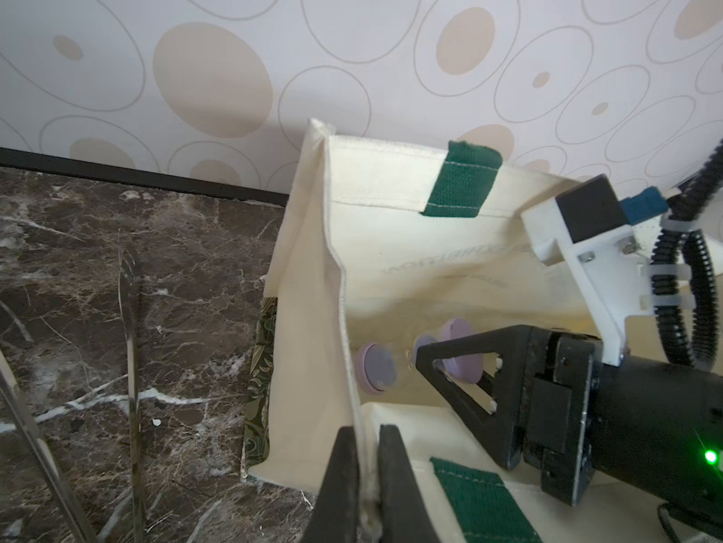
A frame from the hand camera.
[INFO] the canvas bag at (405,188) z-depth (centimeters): 15.5
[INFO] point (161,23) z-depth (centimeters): 25.2
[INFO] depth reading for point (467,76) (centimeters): 32.8
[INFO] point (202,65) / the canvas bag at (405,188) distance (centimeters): 25.3
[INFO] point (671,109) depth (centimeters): 40.0
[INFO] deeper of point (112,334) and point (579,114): point (579,114)
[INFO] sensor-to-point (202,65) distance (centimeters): 28.2
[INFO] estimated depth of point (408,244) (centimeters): 19.5
